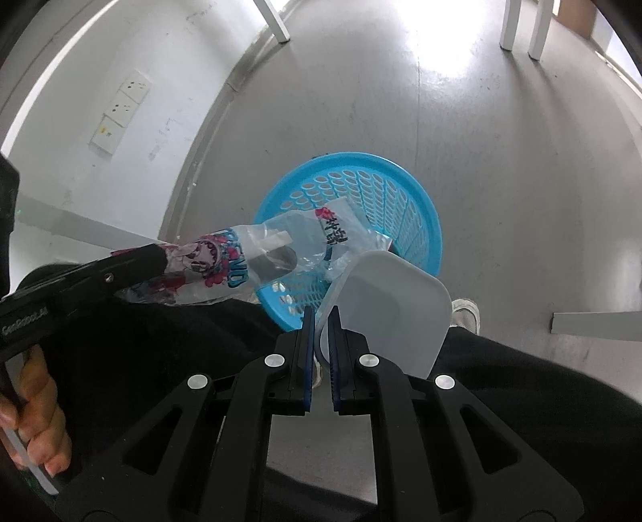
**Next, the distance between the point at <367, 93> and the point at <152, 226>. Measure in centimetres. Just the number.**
79

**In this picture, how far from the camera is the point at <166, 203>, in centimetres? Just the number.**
68

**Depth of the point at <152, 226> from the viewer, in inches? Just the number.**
25

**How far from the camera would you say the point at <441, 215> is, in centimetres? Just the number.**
51

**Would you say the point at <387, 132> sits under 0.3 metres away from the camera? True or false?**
false

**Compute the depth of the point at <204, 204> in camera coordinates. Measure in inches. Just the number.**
29

